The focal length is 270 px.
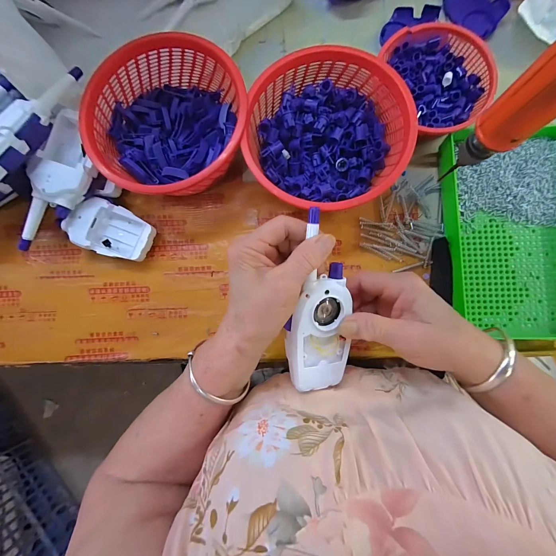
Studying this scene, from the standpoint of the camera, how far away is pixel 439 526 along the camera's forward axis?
15.3 centimetres

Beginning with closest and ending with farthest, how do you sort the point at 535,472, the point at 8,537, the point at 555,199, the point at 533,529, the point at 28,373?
the point at 533,529, the point at 535,472, the point at 555,199, the point at 8,537, the point at 28,373

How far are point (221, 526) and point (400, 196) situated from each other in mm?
368

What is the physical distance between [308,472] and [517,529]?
0.367 feet

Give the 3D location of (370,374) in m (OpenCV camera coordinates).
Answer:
(0.095, 0.100, 0.283)

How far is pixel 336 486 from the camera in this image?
0.172m

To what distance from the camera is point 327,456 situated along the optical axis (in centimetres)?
18.7

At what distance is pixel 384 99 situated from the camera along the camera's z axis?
312mm

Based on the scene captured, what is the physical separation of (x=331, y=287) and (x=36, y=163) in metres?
0.347

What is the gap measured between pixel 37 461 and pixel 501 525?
1383 mm

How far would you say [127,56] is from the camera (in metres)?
0.310

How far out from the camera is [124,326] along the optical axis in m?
0.351

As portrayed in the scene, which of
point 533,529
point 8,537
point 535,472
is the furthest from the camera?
point 8,537

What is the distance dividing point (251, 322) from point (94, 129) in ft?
0.967

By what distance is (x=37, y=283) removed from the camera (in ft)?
1.187

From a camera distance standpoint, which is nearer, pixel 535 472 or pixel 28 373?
pixel 535 472

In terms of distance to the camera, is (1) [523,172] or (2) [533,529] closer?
(2) [533,529]

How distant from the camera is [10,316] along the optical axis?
0.356 m

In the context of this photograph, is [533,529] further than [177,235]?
No

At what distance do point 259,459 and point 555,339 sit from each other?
0.369 metres

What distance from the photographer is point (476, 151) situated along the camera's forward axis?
0.214m

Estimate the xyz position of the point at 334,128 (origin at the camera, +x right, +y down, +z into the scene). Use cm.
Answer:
(6.8, -17.9, 32.8)

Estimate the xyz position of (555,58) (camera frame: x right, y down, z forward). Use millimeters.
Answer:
(142, -112, 140)
